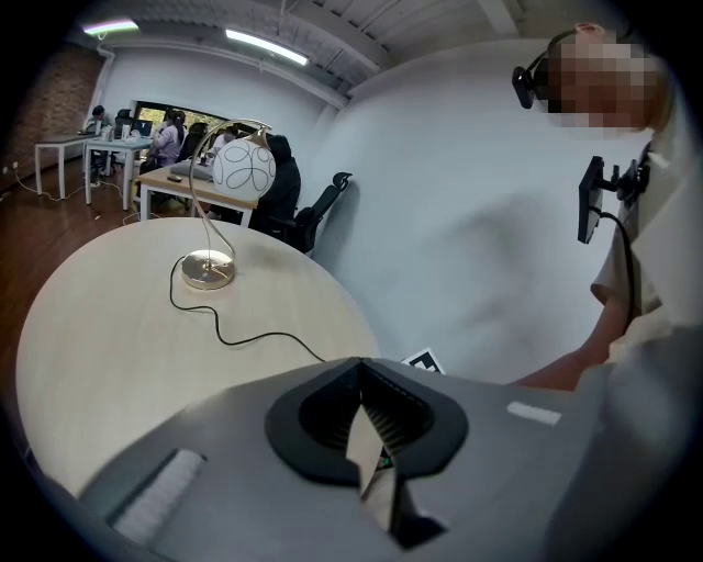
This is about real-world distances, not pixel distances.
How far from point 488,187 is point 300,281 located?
890 mm

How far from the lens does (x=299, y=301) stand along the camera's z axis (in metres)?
0.497

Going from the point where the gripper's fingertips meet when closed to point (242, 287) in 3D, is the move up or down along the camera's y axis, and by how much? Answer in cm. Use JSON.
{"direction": "up", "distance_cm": 3.4}

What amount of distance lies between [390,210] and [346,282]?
0.600 metres

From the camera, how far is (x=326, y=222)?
1663 millimetres

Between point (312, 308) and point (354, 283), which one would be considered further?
point (354, 283)

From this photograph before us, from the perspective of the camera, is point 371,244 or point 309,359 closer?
point 309,359

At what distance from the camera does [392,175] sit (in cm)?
102.8

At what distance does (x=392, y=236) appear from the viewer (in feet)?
3.159

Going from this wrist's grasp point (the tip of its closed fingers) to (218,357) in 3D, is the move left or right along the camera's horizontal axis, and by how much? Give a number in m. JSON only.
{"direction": "left", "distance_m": 0.270}

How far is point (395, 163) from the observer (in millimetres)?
1013

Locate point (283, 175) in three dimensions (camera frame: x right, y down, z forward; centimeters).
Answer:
(-50.8, -77.4, 105.2)

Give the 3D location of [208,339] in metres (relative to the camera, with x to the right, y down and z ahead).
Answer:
(-0.294, 0.121, 0.264)

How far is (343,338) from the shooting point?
1.547 feet

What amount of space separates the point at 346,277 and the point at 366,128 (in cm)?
159.4

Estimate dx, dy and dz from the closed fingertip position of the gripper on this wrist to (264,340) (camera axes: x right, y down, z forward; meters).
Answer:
(-0.210, 0.085, 0.229)

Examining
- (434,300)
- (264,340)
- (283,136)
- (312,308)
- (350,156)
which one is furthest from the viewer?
(350,156)

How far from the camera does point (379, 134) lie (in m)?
1.206

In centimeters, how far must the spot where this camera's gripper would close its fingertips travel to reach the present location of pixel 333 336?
37.2

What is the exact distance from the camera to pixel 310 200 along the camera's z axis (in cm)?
220.3

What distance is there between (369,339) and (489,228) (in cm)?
65.2

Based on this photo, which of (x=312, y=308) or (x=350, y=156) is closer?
(x=312, y=308)

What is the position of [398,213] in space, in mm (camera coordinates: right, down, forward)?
(273, -406, 952)

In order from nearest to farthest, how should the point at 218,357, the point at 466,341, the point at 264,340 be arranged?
the point at 218,357 → the point at 264,340 → the point at 466,341

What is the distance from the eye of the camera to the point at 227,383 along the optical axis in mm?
229

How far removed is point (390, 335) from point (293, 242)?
1.100 metres

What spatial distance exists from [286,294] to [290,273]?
4.57 inches
